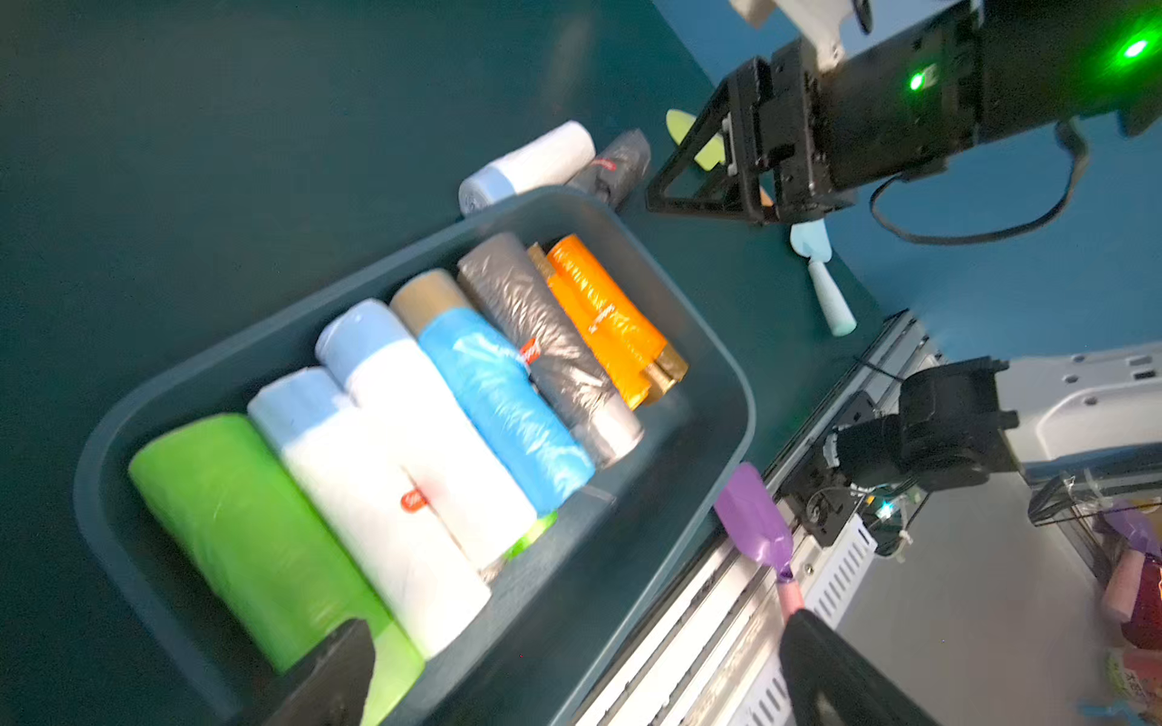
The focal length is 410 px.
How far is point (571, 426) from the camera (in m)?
0.250
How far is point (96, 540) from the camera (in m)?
0.165
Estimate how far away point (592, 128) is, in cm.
46.7
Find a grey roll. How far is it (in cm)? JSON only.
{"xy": [620, 166], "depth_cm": 40.1}
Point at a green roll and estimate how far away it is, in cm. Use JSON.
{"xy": [252, 539], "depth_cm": 17.2}
